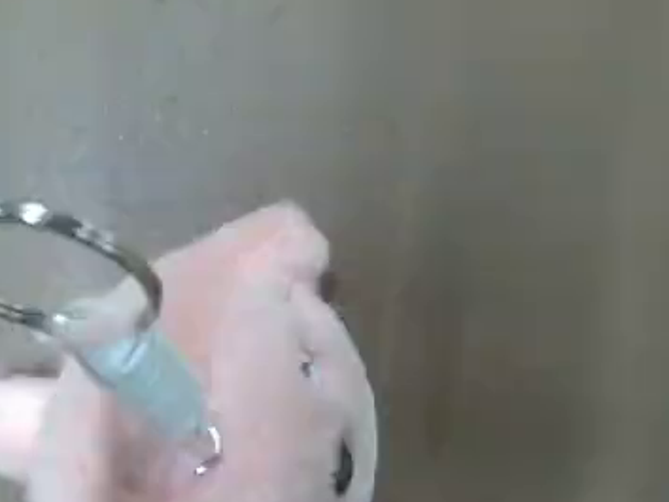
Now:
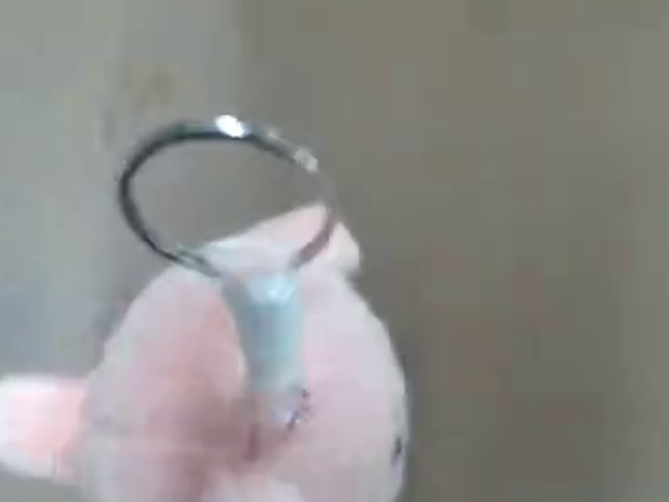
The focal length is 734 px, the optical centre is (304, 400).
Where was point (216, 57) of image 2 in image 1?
out of view
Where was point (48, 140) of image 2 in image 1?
out of view
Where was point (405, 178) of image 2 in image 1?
out of view
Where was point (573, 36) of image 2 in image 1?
out of view
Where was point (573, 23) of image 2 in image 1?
out of view
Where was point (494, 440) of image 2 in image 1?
out of view
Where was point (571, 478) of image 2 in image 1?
out of view
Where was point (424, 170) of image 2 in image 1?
out of view
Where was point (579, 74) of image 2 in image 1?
out of view
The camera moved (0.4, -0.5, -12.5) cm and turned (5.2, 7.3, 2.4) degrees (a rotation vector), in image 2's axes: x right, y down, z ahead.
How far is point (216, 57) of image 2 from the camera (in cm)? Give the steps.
In image 1: out of view, so can't triangulate
Depth: about 29.8 cm
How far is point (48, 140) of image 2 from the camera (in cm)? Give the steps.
In image 1: out of view, so can't triangulate
Depth: about 28.9 cm
